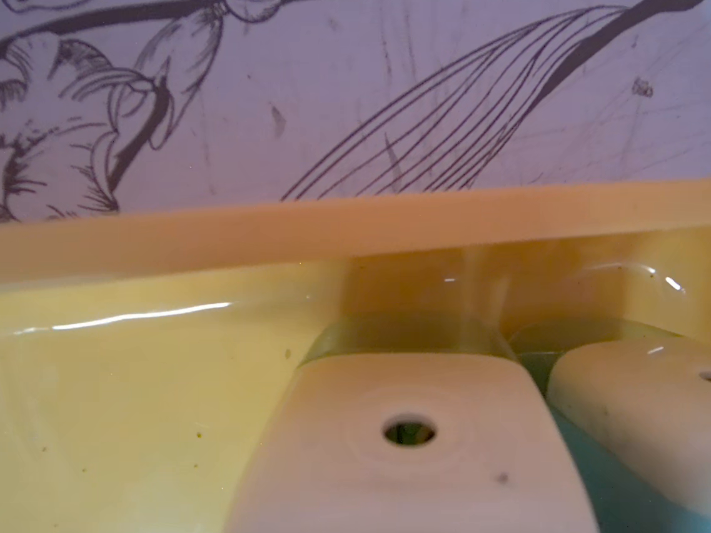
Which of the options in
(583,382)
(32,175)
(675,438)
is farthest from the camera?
(32,175)

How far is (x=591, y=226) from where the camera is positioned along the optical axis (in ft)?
0.21

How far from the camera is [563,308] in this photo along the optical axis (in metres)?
0.14

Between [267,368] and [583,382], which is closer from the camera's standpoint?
[583,382]

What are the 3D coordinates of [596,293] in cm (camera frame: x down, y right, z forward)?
(0.9, 8.6, 13.9)

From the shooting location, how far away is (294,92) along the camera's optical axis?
0.419 ft

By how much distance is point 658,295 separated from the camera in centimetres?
14.0

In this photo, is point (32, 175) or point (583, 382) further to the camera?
point (32, 175)

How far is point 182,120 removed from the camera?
0.414 ft

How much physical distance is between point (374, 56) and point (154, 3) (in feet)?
0.19

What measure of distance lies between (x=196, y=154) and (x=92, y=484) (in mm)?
98

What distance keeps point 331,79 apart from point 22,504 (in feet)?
0.49

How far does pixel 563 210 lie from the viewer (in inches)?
2.51

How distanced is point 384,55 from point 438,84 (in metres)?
0.02

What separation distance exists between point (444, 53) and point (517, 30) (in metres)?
0.03

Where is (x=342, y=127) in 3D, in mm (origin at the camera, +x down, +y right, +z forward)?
(-38, -3, 130)

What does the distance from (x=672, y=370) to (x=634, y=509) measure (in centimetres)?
3.2

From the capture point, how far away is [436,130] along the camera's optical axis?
0.435ft

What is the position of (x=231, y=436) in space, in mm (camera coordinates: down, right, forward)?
(51, -38, 138)

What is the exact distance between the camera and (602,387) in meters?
0.09

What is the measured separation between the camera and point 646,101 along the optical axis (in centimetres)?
13.8

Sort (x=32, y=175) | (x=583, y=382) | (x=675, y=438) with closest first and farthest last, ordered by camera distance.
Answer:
(x=675, y=438)
(x=583, y=382)
(x=32, y=175)

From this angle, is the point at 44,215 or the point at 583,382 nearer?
the point at 583,382
